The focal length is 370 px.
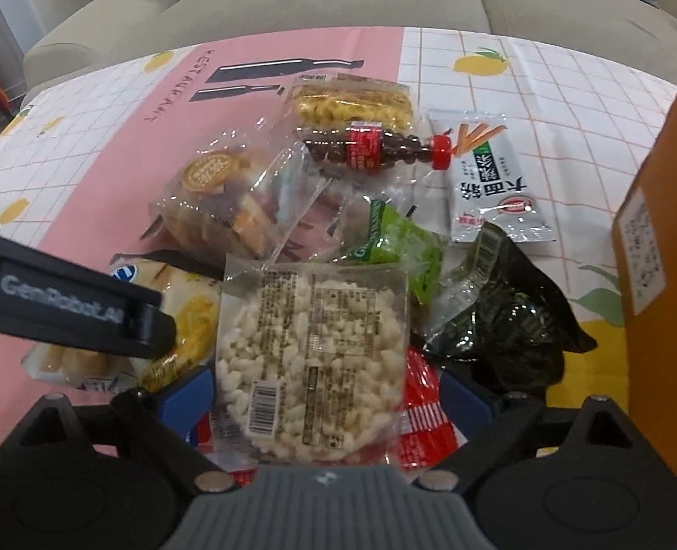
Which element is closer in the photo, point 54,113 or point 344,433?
point 344,433

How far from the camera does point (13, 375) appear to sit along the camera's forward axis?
19.7 cm

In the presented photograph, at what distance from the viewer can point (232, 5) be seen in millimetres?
541

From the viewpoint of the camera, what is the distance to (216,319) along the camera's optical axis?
16.9 cm

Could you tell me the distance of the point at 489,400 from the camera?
0.094 metres

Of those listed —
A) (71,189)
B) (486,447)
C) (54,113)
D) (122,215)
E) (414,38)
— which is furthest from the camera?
(54,113)

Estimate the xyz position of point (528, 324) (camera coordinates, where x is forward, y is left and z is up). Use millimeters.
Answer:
(153, -84, -21)

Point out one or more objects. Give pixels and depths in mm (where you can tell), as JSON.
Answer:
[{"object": "sofa", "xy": [334, 0], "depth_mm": 484}, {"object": "dark seaweed bag", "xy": [506, 310], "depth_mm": 163}, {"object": "yellow noodle pack", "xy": [349, 104], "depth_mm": 239}, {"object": "clear cookie bag", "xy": [237, 203]}, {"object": "cola bottle", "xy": [374, 147], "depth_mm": 211}, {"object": "white sachet", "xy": [496, 188], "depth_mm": 224}]

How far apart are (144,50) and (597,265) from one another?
0.701m

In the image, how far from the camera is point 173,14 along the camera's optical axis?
597 millimetres

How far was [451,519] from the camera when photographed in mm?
45

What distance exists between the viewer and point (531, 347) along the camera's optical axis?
149 millimetres

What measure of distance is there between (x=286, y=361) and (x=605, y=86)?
1.429 feet

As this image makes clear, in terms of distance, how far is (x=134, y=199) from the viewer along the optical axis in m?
0.277

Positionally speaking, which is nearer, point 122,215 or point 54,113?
point 122,215

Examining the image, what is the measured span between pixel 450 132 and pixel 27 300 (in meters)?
0.274

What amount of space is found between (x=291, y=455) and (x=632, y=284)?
0.661 ft

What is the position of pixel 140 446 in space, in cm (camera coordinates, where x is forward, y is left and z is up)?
(6.6, 4.1, -3.6)
